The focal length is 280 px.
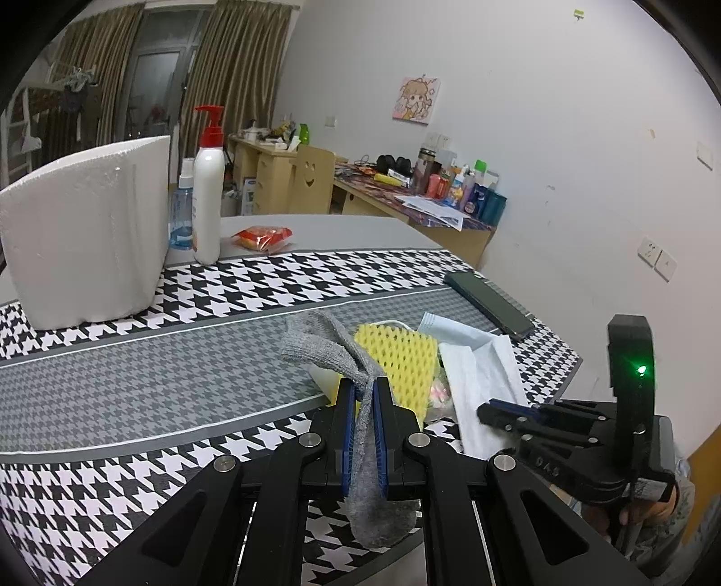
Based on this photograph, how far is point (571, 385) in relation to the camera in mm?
303

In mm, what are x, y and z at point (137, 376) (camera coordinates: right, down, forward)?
(-181, 50, 165)

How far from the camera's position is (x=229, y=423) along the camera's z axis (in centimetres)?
16.8

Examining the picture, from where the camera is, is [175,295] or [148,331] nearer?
[148,331]

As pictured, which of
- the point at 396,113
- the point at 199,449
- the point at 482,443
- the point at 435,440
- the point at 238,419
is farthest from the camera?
the point at 396,113

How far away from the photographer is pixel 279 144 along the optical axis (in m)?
1.648

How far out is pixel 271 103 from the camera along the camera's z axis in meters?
2.662

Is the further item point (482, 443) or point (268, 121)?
point (268, 121)

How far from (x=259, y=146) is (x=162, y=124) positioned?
210.7cm

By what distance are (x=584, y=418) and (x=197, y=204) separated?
0.432m

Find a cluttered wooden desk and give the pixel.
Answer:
(465, 242)

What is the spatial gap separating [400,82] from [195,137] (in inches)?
103.31

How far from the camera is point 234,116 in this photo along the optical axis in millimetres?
2551

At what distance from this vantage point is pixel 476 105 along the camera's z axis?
3.159 feet

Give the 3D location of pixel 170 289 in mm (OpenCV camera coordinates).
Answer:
(-214, -27, 256)

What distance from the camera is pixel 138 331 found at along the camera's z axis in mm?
198

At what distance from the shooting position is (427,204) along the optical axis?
95.4cm

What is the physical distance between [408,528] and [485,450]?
0.407 ft
